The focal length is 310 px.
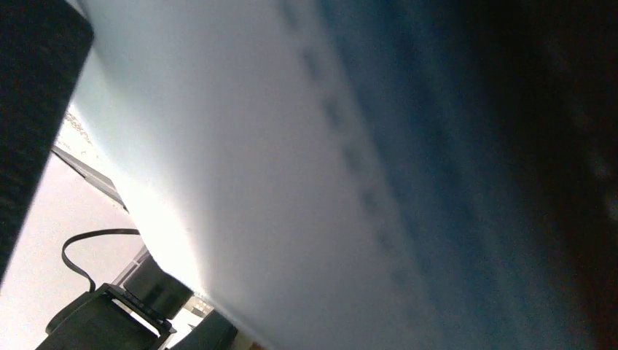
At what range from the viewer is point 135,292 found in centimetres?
29.2

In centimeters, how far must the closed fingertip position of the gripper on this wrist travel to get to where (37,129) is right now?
7.7

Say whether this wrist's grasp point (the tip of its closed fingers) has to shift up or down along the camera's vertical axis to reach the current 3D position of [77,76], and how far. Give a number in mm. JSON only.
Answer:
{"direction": "up", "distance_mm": 49}

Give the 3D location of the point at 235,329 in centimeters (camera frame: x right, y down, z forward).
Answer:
(-1.5, 3.1, 6.5)

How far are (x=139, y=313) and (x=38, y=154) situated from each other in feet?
0.977

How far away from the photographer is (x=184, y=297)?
0.311 metres

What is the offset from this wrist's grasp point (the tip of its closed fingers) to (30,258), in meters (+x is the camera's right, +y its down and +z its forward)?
(-0.443, 0.093, 0.392)

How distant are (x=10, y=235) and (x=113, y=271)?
2.237ft

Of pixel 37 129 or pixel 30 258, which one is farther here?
pixel 30 258

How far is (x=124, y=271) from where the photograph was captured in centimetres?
62.5

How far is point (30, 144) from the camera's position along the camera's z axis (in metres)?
0.044

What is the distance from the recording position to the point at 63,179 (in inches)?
19.38

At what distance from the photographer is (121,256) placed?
616 millimetres

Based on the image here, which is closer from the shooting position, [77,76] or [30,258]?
[77,76]

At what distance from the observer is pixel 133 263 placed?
2.091ft

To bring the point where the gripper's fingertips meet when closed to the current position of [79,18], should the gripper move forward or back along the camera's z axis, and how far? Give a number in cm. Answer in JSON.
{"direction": "back", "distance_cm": 5.1}

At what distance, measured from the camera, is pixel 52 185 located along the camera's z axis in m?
0.483

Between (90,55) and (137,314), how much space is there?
0.989ft

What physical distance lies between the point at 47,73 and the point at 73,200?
1.944 ft

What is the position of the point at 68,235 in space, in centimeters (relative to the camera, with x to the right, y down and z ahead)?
(-41.0, 9.8, 52.4)

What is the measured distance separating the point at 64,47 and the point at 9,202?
24 millimetres

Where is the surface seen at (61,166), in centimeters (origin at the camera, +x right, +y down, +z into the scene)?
(-39.1, -1.8, 48.6)

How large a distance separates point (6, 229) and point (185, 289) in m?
0.298

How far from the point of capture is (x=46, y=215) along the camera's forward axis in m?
0.487
